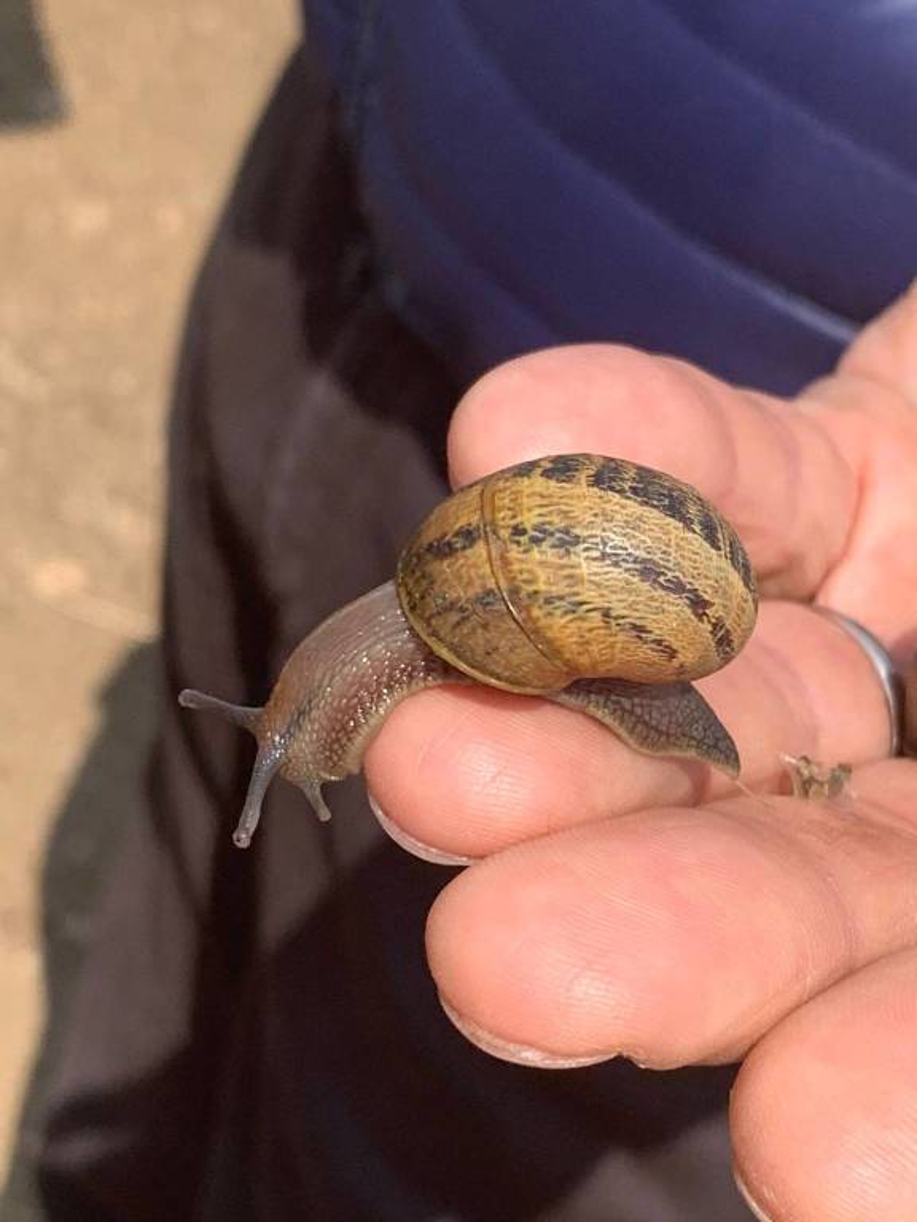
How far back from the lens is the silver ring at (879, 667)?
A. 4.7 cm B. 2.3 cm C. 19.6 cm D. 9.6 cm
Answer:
C.
